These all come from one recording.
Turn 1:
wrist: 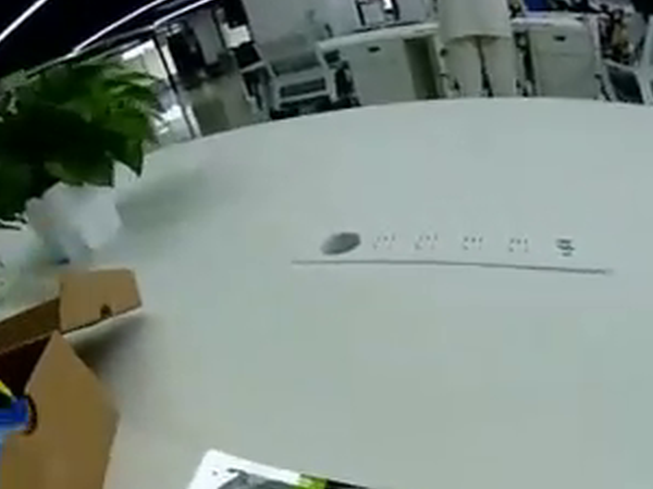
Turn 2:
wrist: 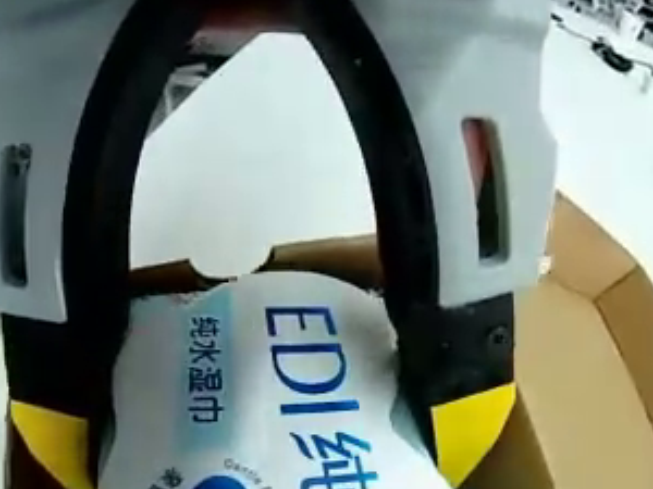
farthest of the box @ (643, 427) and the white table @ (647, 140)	The white table
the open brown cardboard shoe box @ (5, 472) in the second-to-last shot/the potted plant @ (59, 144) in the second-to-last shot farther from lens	The potted plant
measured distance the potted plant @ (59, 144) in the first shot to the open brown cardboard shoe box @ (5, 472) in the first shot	53 cm
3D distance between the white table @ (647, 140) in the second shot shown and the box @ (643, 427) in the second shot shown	48 cm
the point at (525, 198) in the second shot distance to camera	7 cm
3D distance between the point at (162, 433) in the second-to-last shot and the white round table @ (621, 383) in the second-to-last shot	31 cm
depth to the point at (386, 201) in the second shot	8 cm
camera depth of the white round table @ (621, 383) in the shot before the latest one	23 cm
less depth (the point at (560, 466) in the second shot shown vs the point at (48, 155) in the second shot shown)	The point at (48, 155) in the second shot shown
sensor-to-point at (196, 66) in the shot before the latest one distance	567 cm
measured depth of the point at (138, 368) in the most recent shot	9 cm
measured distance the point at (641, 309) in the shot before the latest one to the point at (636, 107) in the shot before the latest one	65 cm
